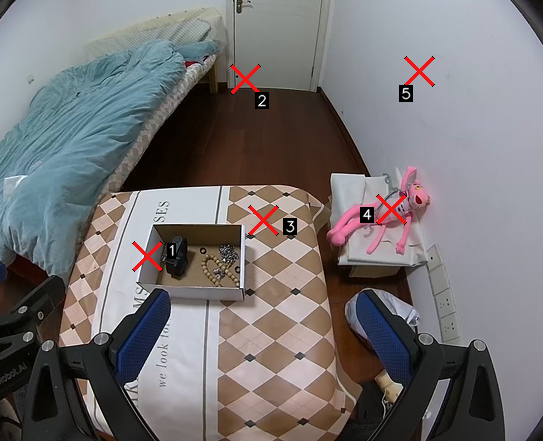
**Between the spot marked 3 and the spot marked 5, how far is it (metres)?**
approx. 0.876 m

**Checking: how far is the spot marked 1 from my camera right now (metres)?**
approx. 0.350 m

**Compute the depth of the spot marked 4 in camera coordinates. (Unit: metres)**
approx. 0.764 m

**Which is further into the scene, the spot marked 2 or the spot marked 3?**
the spot marked 2

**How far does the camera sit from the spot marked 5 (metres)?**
approx. 0.600 m

